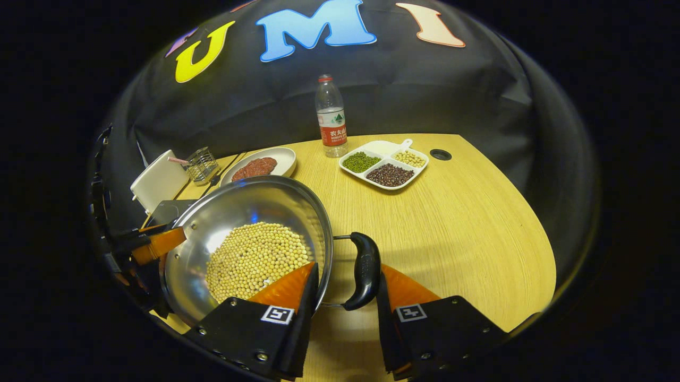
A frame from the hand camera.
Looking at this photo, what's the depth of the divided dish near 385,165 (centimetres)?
33.0 centimetres.

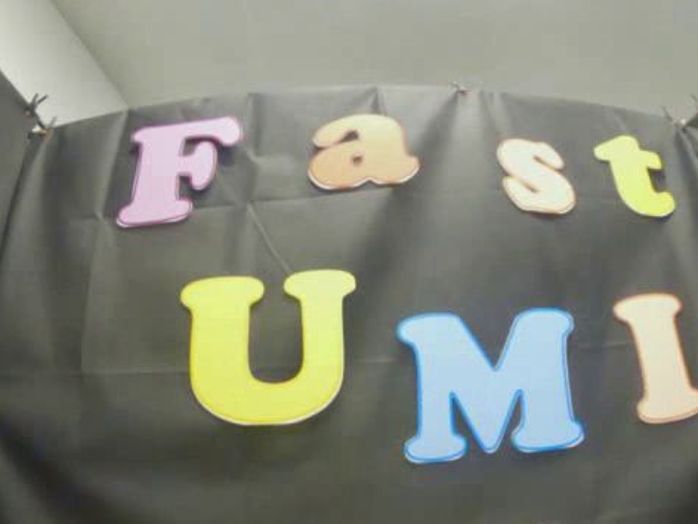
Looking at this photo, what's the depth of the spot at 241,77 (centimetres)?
266.2 centimetres.

